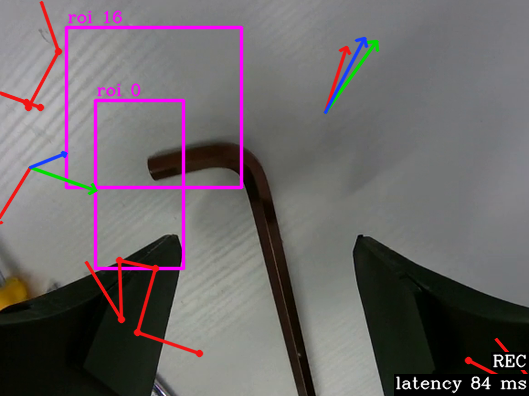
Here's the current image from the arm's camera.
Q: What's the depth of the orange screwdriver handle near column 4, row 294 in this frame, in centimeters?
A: 16.1cm.
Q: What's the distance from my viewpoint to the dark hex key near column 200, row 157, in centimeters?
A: 15.3cm.
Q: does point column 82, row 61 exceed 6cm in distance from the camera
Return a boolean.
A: True
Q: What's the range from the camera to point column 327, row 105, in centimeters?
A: 15.1cm.
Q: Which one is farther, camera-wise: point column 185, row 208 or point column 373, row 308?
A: Point column 185, row 208.
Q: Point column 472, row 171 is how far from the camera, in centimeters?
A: 17.0cm.
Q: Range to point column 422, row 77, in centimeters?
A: 15.1cm.
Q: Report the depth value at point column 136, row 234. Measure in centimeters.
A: 16.6cm.
